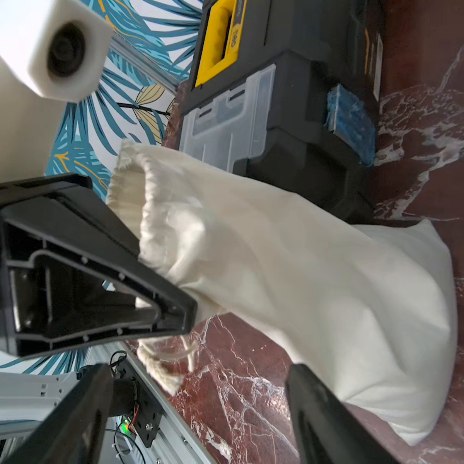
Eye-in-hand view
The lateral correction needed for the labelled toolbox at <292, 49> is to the right.
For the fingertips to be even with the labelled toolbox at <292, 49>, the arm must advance 19.9 cm.
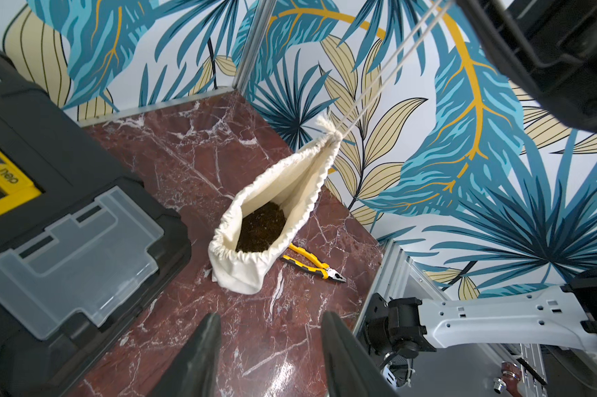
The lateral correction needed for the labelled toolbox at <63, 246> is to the left.
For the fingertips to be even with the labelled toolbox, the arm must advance 11.7 cm.
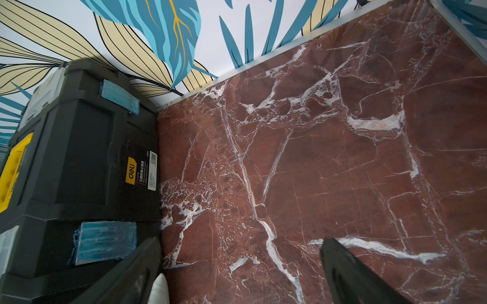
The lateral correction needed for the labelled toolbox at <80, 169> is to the left.
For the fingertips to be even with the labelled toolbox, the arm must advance 14.3 cm.
